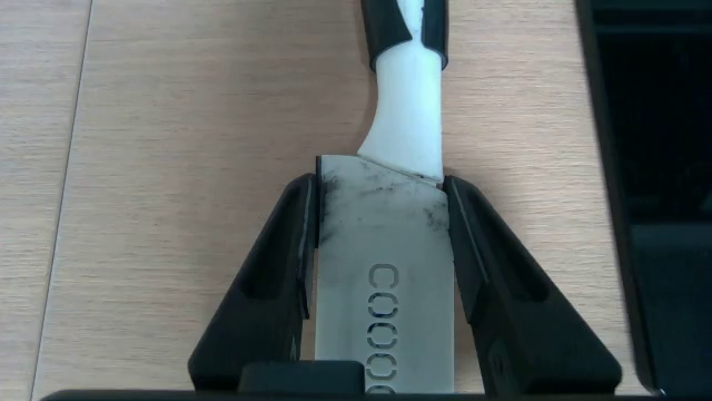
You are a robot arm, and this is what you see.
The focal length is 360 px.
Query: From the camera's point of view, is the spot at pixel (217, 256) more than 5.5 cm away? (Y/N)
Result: Y
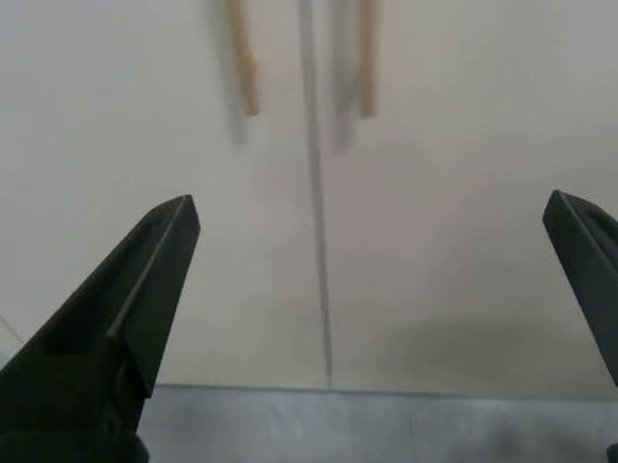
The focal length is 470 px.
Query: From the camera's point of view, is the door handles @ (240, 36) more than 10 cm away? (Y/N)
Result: Y
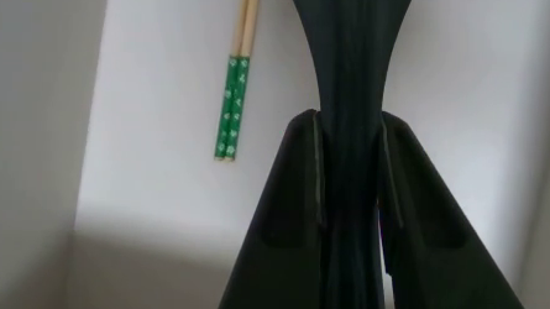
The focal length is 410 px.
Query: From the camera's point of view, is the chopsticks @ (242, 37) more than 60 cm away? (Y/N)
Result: N
